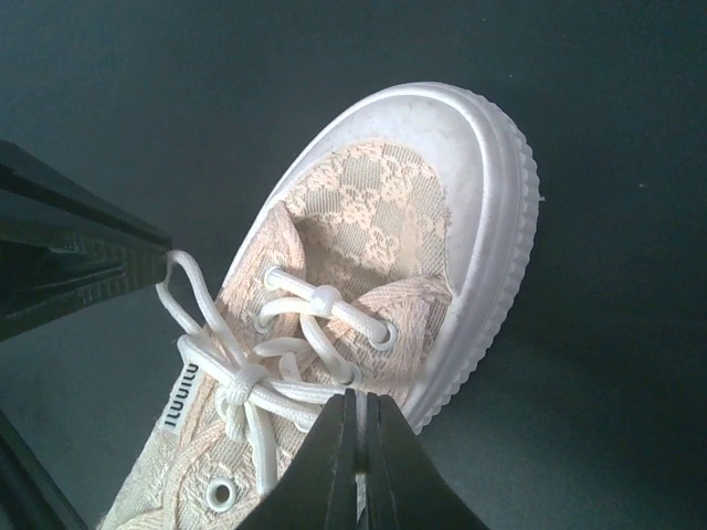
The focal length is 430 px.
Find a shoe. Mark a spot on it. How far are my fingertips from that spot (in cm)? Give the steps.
Where the fingertips would meet: at (361, 416), depth ≈ 9.6 cm
Shoe: at (377, 271), depth ≈ 14.9 cm
Forward = object depth − fingertip depth = 14.9 − 9.6 = 5.3 cm
Right of the fingertips ≈ 0.7 cm
Down from the fingertips ≈ -3.2 cm
Distance = √(forward² + right² + down²) = √(5.3² + 0.7² + (-3.2)²) = 6.2 cm
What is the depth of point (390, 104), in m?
0.14
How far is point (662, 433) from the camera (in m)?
0.13
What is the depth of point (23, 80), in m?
0.38
